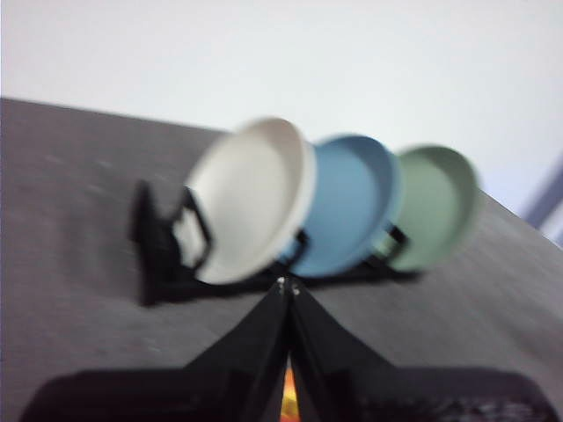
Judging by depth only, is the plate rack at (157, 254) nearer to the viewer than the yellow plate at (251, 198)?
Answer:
Yes
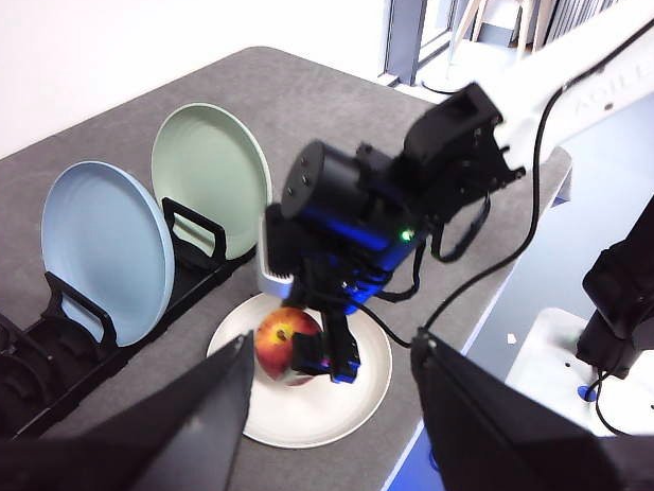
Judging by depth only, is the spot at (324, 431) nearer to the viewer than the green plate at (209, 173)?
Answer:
Yes
